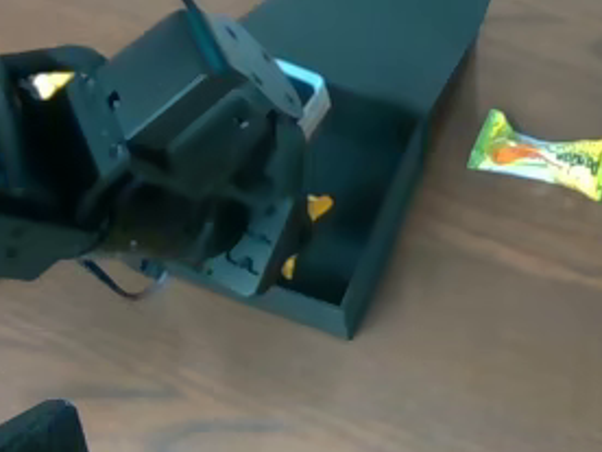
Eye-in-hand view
Prompt: How much distance separates the camera from the surface at <291, 426> in mm?
Response: 559 millimeters

Prompt: Which would the camera see as farther away: the surface at <245, 330> or the surface at <319, 99>?
Response: the surface at <245, 330>

Prompt: What depth does the camera see the surface at <232, 70> at in mm?
Response: 279 millimeters

Prompt: I'd like the distance from the camera to the surface at <500, 372>. Answer in mm.
Response: 554 millimeters

Prompt: So how far away from us is the surface at <426, 341> in this picture in mm?
Response: 572 millimeters

Prompt: Estimate the camera's range to the surface at <51, 184>. Answer in mm.
Response: 290 millimeters

